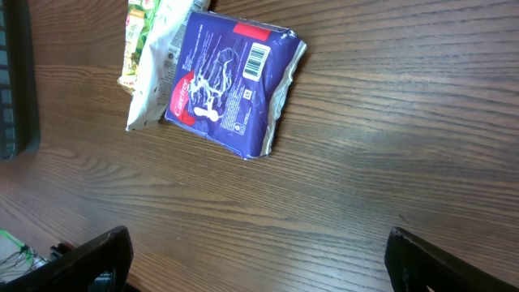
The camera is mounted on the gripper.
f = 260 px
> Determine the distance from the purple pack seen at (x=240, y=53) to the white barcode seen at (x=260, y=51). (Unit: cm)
It's about 2.1cm.
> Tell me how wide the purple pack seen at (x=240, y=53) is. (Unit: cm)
Around 12.3cm, I'd say.
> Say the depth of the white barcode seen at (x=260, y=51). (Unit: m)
Roughly 0.241m from the viewpoint.
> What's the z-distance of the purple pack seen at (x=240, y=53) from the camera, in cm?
It's about 24.9cm away.
